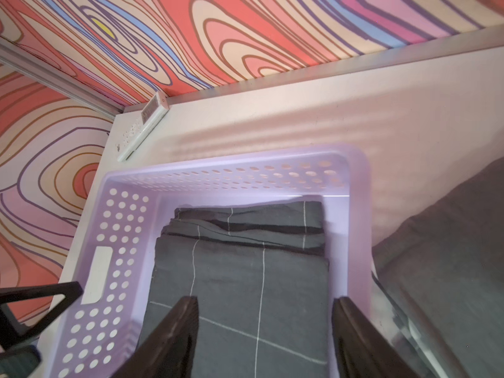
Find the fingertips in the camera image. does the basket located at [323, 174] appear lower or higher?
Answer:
In the camera image, the basket located at [323, 174] appears higher than the fingertips.
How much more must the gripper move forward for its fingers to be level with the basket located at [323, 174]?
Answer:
The axial distance from the jaws to the basket located at [323, 174] is 8.8 centimeters.
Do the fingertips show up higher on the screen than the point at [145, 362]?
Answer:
Yes.
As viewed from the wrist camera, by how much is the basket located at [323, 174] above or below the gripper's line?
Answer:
Aligning the fingers with the basket located at [323, 174], as seen in the wrist camera, takes a vertical move of 2.5 centimeters up.
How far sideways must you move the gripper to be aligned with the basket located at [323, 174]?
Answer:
The TCP must translate sideways to align with the basket located at [323, 174], by 4.0 centimeters to the right.
